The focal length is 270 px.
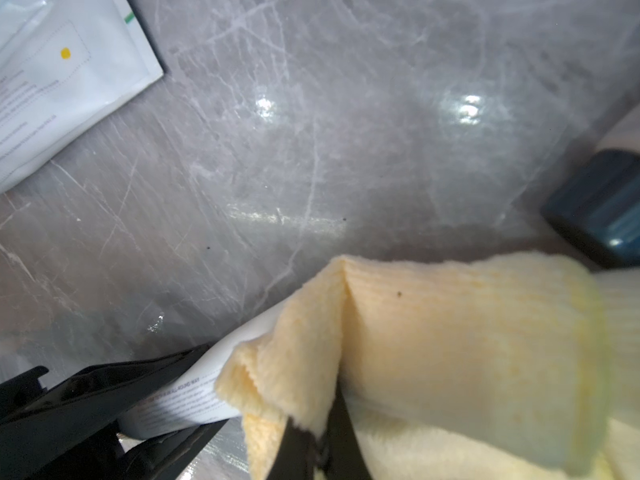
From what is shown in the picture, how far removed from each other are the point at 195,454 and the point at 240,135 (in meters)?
0.152

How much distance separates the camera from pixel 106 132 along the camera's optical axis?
141 mm

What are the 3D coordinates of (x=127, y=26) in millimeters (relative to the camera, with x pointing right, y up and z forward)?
(-84, 87, 117)

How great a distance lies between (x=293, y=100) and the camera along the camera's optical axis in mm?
105

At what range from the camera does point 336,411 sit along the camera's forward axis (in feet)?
0.248

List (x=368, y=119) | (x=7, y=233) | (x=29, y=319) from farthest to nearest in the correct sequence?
1. (x=29, y=319)
2. (x=7, y=233)
3. (x=368, y=119)

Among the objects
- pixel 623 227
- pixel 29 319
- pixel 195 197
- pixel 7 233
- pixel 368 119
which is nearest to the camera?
pixel 623 227

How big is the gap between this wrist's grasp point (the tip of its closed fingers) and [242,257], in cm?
6.9

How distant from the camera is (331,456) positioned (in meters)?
0.063

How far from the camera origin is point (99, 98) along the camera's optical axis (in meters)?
0.125

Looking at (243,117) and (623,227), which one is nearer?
(623,227)

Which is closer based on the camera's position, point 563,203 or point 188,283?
point 563,203

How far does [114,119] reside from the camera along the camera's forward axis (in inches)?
5.40

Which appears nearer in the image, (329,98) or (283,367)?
(283,367)

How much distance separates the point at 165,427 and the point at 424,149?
17.0cm

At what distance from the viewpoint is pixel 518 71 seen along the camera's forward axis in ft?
0.263

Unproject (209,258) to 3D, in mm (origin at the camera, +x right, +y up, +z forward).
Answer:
(-58, -9, 141)

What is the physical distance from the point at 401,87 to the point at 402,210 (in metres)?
0.040

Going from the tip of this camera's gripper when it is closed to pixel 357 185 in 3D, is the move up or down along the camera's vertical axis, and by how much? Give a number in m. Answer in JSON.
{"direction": "up", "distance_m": 0.069}

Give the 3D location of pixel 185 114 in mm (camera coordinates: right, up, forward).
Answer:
(-61, 54, 122)

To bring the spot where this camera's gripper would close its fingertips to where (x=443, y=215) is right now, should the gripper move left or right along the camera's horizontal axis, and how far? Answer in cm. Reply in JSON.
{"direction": "right", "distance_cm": 4.4}

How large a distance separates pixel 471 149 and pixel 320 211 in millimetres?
59

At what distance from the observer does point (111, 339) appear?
193 mm

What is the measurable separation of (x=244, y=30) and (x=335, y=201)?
0.234 ft

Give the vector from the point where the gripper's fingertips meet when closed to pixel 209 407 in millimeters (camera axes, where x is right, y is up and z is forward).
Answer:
(-52, -23, 30)

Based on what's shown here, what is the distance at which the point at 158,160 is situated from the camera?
0.135 meters

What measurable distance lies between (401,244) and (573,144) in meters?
0.059
